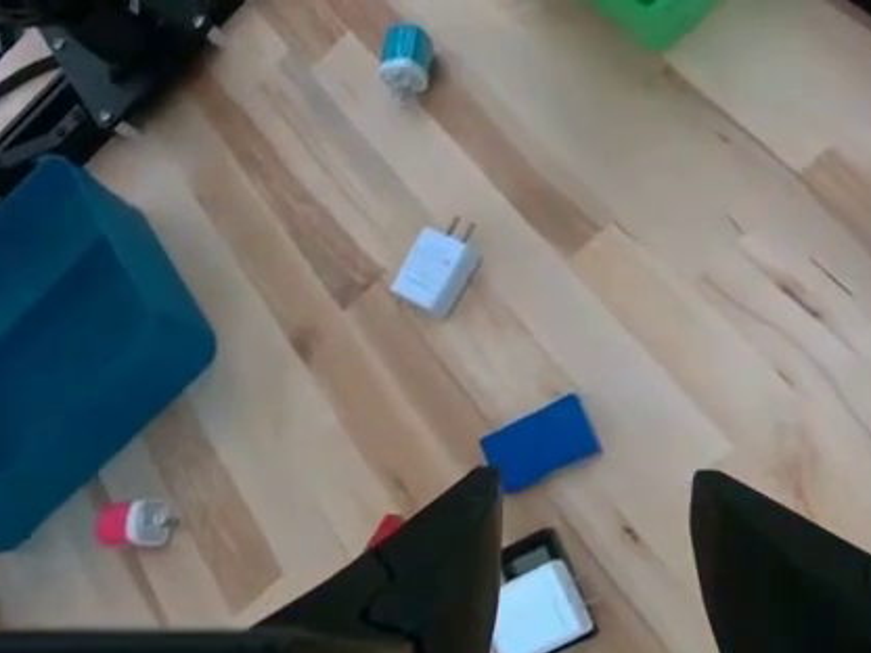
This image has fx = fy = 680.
Does the distance from the fingertips to the white plug block at [545, 620], in a straight line, come to more than 50 centimeters?
A) Yes
B) No
Answer:
B
Looking from the blue block at [545, 440] in the image, is the white plug block at [545, 620] up or down?
A) down
B) up
Answer:
A
